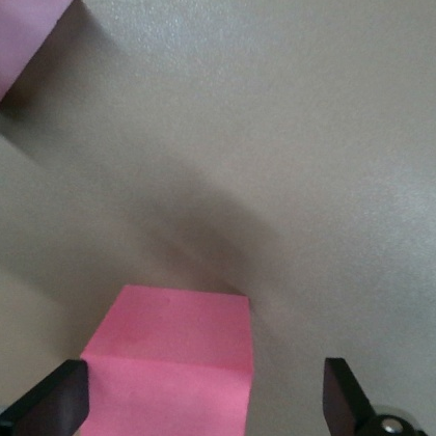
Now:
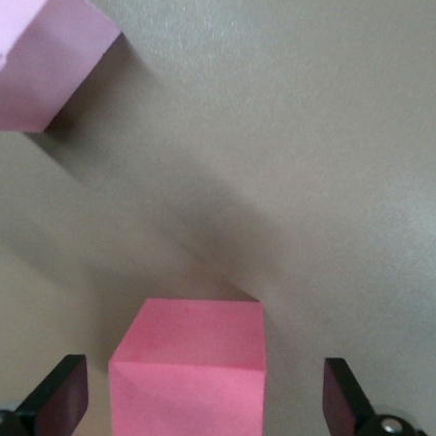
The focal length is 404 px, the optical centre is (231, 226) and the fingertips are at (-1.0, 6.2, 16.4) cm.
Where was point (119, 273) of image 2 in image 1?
[90, 261]
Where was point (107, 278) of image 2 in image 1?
[76, 267]
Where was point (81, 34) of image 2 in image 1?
out of view
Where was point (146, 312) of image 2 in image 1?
[124, 301]
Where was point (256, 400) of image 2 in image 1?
[241, 401]
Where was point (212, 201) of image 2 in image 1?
[184, 182]
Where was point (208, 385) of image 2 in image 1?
[190, 384]
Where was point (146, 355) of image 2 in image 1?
[123, 349]
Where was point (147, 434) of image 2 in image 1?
[119, 434]
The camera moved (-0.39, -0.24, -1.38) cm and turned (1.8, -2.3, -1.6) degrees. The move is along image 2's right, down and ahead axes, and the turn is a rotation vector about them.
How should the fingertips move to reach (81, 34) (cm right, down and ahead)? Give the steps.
In image 1: out of view, so can't triangulate
Depth by eye: about 15.7 cm
Right of the camera = (x - centre x) * depth / focal length = (81 - 231) * 15.7 / 404 = -5.8 cm
Down from the camera = (y - centre y) * depth / focal length = (34 - 226) * 15.7 / 404 = -7.5 cm
Offset = (right, down, depth) - fingertips = (-5.8, -7.5, 15.7) - (-1.0, 6.2, 16.4) = (-4.8, -13.7, -0.7) cm
Between the fingers? no
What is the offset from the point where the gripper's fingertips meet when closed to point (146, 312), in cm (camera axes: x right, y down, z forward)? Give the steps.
In image 1: (124, 301)
Lens distortion: small
With the camera's turn undone = (124, 301) rotated by (-1.8, 2.3, 1.6) degrees = (138, 311)
Parallax in x = 138 - 146 = -8 px, too small to triangulate
Depth by eye: about 19.1 cm
Right of the camera = (x - centre x) * depth / focal length = (146 - 231) * 19.1 / 404 = -4.0 cm
Down from the camera = (y - centre y) * depth / focal length = (312 - 226) * 19.1 / 404 = 4.1 cm
Offset = (right, down, depth) - fingertips = (-4.0, 4.1, 19.1) - (-1.0, 6.2, 16.4) = (-3.0, -2.1, 2.7) cm
Between the fingers? no
